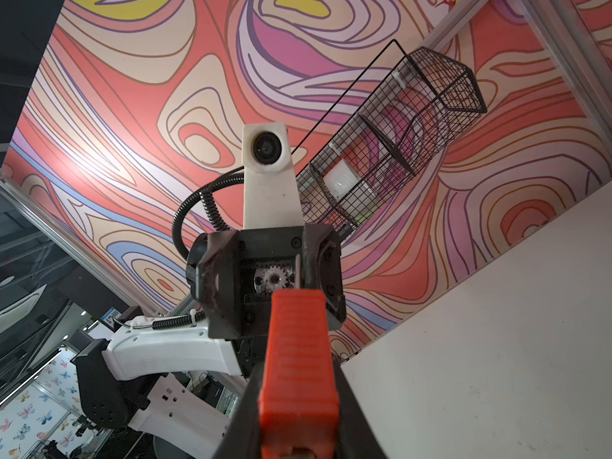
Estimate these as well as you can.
<question>Please estimate how far the surface at (92, 414) lies from the surface at (101, 231). I need it in mm. Roughly is fine.</question>
<answer>About 487 mm.</answer>
<question>Can you measure the surface at (323, 101) to the surface at (591, 254)? I need it in mm. Roughly is fine.</question>
<answer>About 492 mm, straight-line.</answer>
<question>How much deeper does the surface at (591, 254) sit in the image than the surface at (177, 333)? I need it in mm. Roughly is fine.</question>
<answer>Something like 101 mm.</answer>
